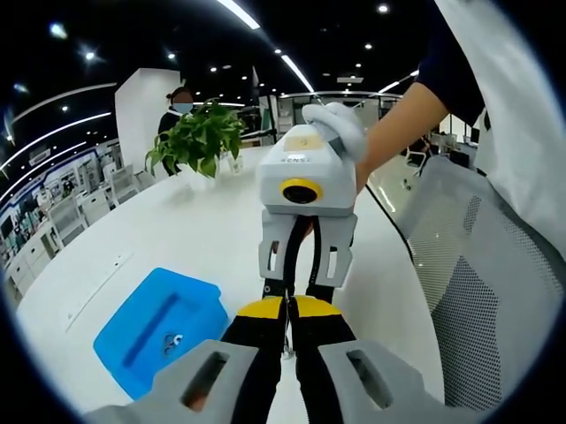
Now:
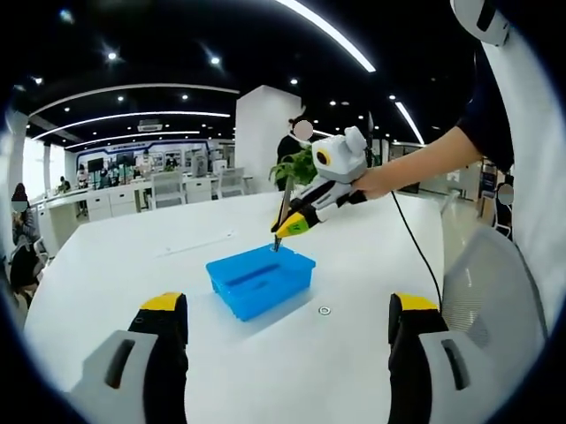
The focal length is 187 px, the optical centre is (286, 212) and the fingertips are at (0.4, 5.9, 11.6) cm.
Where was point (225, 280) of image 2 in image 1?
[120, 358]
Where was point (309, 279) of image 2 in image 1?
[224, 312]
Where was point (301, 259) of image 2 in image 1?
[200, 284]
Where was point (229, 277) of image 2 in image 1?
[124, 349]
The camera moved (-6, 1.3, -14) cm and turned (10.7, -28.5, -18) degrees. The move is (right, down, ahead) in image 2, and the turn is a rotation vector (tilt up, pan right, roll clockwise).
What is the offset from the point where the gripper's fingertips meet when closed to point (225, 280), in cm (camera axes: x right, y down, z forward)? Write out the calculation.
In image 1: (120, 358)
Lens distortion: too large to triangulate
Estimated depth ≈ 32.6 cm
Right of the camera ≈ -11.8 cm
Down from the camera ≈ 13.0 cm
From the fingertips = (right, down, depth) − fingertips = (-11.8, 13.0, 32.6) − (0.4, 5.9, 11.6) = (-12.2, 7.1, 21.0) cm
If I closed now, would that point be between the fingertips? no
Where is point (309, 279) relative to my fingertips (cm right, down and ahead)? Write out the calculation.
In image 1: (224, 312)
Lens distortion: noticeable, but triangulation still works here
With the camera's turn undone = (224, 312) rotated by (-10.7, 28.5, 18) degrees = (282, 340)
Shift in y = 340 − 279 = 61 px
Pixels from centre = 340 − 212 = 128 px
Depth = (focal length × move down − pixels from centre × move ahead) / shift = (187 × 1.3 − 128 × (-14)) / 61 = (243.1 − (-1792)) / 61 = 2035.1 / 61 = 33.4 cm
Right of the camera ≈ 4.3 cm
Down from the camera ≈ 12.6 cm
From the fingertips = (right, down, depth) − fingertips = (4.3, 12.6, 33.4) − (0.4, 5.9, 11.6) = (3.9, 6.7, 21.8) cm
If I closed now, would that point be between the fingertips? no
